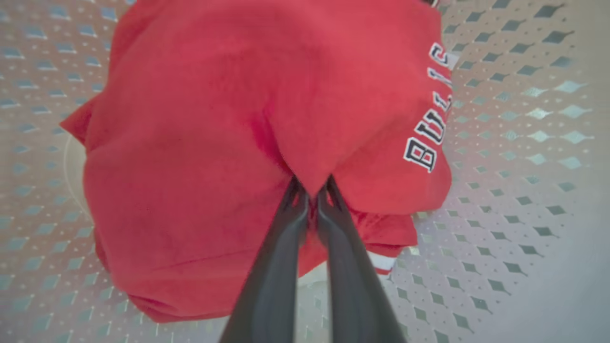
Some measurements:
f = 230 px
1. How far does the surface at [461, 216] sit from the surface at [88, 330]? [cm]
21 cm
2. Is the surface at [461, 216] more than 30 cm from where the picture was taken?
nope
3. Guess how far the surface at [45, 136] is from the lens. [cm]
12 cm
